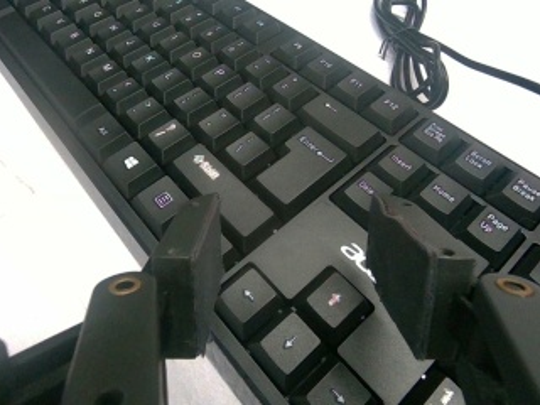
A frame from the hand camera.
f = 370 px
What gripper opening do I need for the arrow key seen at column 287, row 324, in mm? About 16 millimetres across.
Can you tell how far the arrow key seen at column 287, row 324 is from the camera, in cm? Maybe 10.9 centimetres.
